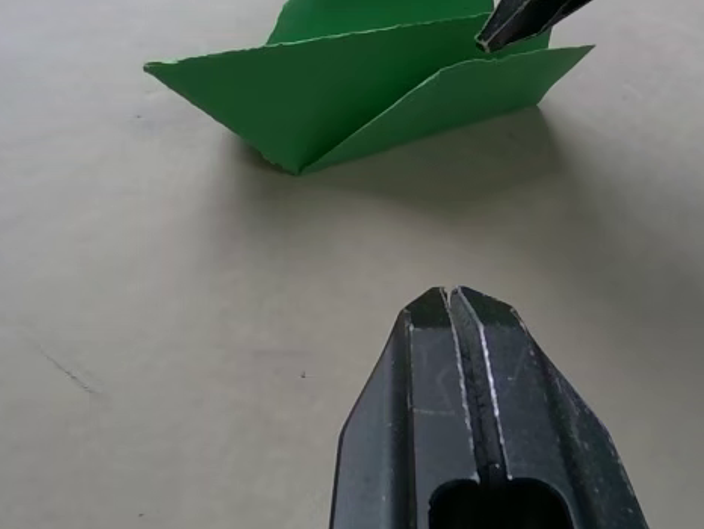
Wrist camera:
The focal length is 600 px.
Behind the spot at pixel 43,525, at a greater camera distance, sits the spot at pixel 645,268, by 6.6 cm.
Between the spot at pixel 38,5 and the spot at pixel 639,328, the more distant from the lens is the spot at pixel 38,5.
From the lens, the spot at pixel 407,430 is about 6.3 cm away.
The actual distance between the spot at pixel 38,5 and the spot at pixel 639,328 is close to 20.9 cm.
A string stretched from the spot at pixel 407,430 to the spot at pixel 144,286 would measure 9.9 cm.
By my estimate, the spot at pixel 195,419 is 12.8 cm from the camera.
